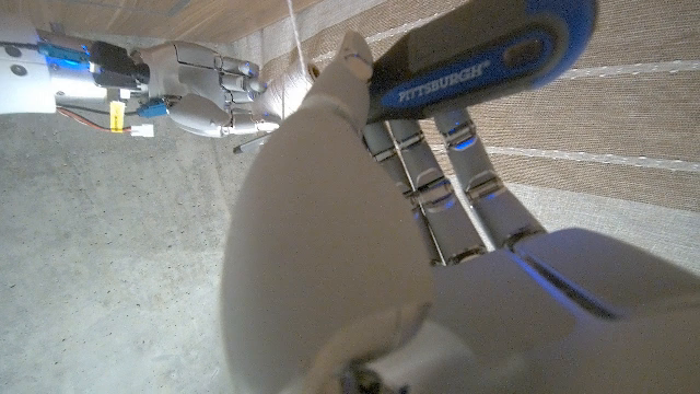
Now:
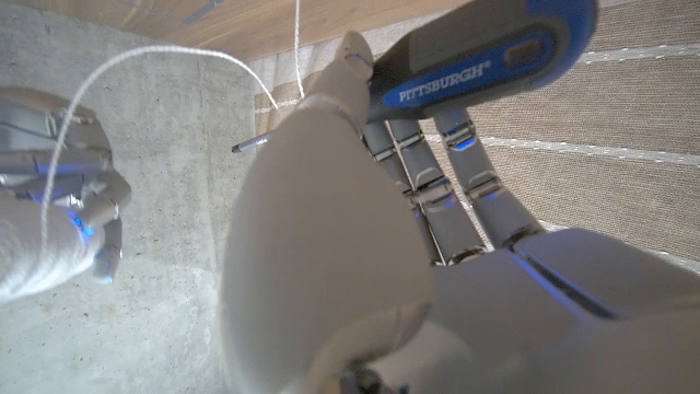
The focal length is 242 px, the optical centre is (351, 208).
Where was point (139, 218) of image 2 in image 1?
[163, 214]
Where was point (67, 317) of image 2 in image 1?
[123, 309]
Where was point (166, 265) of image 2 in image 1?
[196, 253]
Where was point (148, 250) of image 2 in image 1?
[177, 241]
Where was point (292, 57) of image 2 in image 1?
[277, 30]
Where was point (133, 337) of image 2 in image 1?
[182, 318]
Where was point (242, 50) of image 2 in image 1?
[226, 32]
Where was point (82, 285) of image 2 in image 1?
[129, 280]
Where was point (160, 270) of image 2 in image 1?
[191, 258]
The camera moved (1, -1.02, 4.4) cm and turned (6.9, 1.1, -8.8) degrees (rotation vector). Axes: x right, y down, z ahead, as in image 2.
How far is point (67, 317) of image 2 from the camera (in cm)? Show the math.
In image 1: (123, 309)
Lens distortion: small, but non-square pixels can throw off triangulation
Estimated depth ≈ 65.4 cm
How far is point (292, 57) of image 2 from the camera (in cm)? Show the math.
In image 1: (277, 30)
Lens distortion: small, but non-square pixels can throw off triangulation
Estimated depth ≈ 69.6 cm
